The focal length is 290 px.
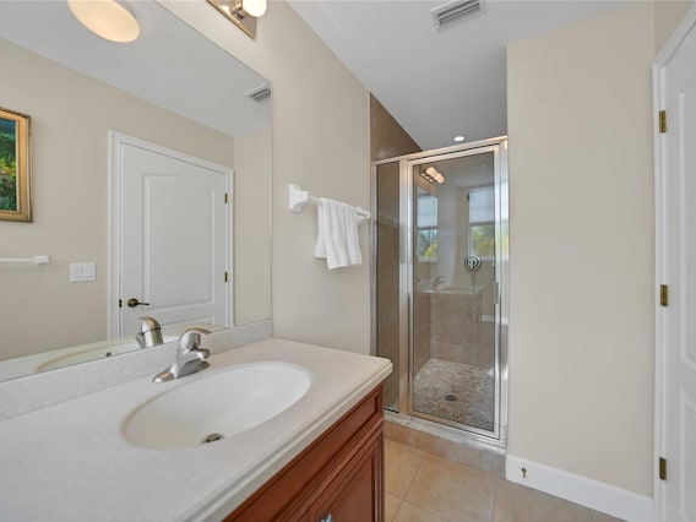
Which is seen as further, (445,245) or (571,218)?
(445,245)

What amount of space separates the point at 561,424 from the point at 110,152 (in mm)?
2146

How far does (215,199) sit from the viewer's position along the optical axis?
3.74ft

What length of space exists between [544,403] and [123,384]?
1.79 m

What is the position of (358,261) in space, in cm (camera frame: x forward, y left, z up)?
(167, -7, 0)

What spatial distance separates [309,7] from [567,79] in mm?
1343

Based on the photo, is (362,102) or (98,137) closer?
(98,137)

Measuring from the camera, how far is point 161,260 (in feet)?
3.15

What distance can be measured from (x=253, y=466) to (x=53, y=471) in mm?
303

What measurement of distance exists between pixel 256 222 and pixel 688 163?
1.67m

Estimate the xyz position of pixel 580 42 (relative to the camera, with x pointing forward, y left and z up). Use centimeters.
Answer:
(140, -117, 110)

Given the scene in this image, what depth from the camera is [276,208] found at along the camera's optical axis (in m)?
1.36

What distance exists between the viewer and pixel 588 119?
1.37m

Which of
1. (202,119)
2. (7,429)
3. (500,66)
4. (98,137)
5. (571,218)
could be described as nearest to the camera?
(7,429)

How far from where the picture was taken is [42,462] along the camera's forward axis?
0.50 m

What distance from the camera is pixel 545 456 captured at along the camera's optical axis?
1444 mm

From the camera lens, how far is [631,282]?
127cm

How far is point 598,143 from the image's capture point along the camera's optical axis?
1.34 m

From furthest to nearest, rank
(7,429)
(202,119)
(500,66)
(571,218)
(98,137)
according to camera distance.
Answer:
(500,66) → (571,218) → (202,119) → (98,137) → (7,429)

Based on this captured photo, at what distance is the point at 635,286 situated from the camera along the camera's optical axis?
1266mm

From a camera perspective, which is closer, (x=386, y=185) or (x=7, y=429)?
(x=7, y=429)

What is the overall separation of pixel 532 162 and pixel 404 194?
0.83m

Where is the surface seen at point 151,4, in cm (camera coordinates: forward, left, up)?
(93, 61, 80)
